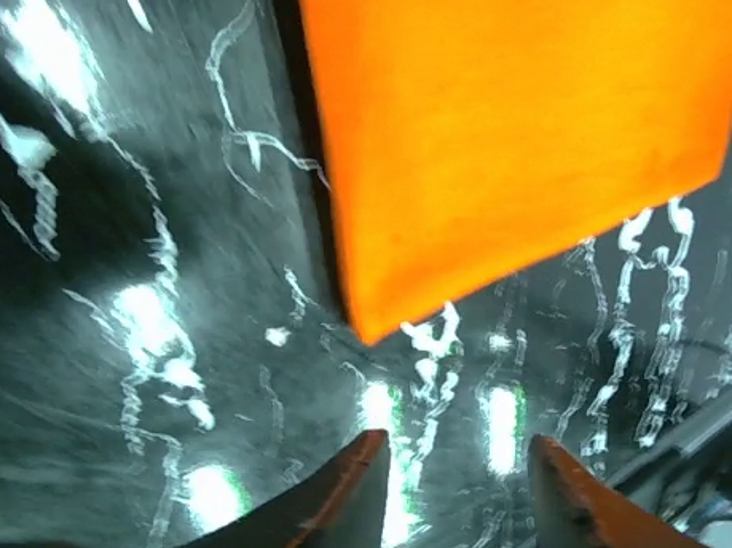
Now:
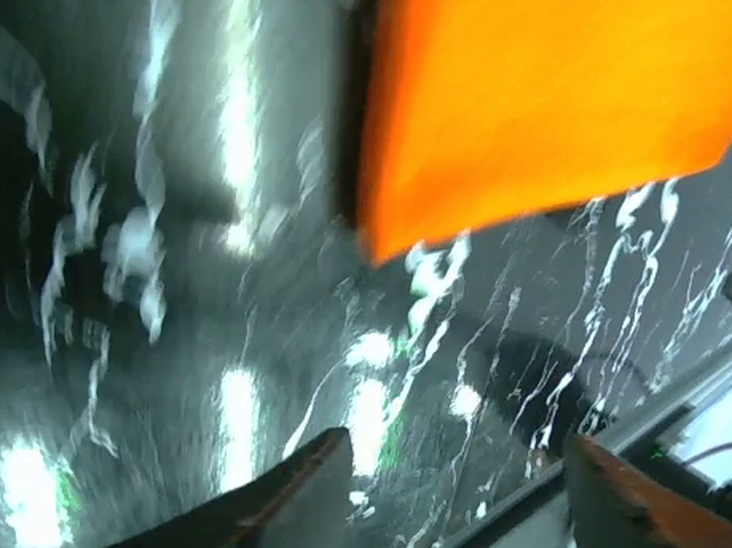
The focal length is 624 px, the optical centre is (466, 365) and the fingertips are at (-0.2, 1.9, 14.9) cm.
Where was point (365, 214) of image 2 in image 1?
[348, 314]
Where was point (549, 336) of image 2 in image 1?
[573, 360]
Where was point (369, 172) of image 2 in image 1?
[342, 284]
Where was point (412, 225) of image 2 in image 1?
[387, 317]
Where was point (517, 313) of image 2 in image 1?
[528, 349]
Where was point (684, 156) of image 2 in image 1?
[671, 182]
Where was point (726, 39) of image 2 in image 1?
[681, 77]
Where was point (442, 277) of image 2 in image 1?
[439, 340]
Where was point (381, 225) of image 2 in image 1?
[360, 323]
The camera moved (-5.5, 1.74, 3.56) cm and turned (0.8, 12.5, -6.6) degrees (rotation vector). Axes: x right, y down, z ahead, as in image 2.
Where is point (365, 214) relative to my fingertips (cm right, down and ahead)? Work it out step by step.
Same point in image 1: (348, 314)
Lens distortion: small
Corrected for the turn = (348, 314) rotated by (-0.8, -12.5, 6.6) degrees = (206, 297)
Disparity in x = 206 - 365 = -159 px
Pixels from centre = 206 - 466 = -260 px
Depth = (focal length × move right - pixels from centre × move ahead) / disparity = (624 × (-5.5) - (-260) × 3.56) / (-159) = (-3432 - (-925.6)) / (-159) = -2506.4 / (-159) = 15.8 cm
Right of the camera = (x - centre x) × depth / focal length = (365 - 466) × 15.8 / 624 = -2.6 cm
Down from the camera = (y - centre y) × depth / focal length = (214 - 365) × 15.8 / 624 = -3.8 cm
From the fingertips = (right, down, depth) - fingertips = (-2.6, -3.8, 15.8) - (-0.2, 1.9, 14.9) = (-2.4, -5.7, 0.9) cm
If I closed now, would that point be between the fingertips? no
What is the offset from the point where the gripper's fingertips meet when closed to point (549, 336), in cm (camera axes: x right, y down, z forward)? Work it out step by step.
Same point in image 1: (573, 360)
Lens distortion: small
Corrected for the turn = (573, 360) rotated by (-0.8, -12.5, 6.6) degrees = (435, 373)
Disparity in x = 435 - 549 = -114 px
Pixels from centre = 435 - 466 = -31 px
Depth = (focal length × move right - pixels from centre × move ahead) / disparity = (624 × (-5.5) - (-31) × 3.56) / (-114) = (-3432 - (-110.36)) / (-114) = -3321.64 / (-114) = 29.1 cm
Right of the camera = (x - centre x) × depth / focal length = (549 - 466) × 29.1 / 624 = 3.9 cm
Down from the camera = (y - centre y) × depth / focal length = (336 - 365) × 29.1 / 624 = -1.4 cm
From the fingertips = (right, down, depth) - fingertips = (3.9, -1.4, 29.1) - (-0.2, 1.9, 14.9) = (4.1, -3.3, 14.2) cm
If I closed now, would that point be between the fingertips? no
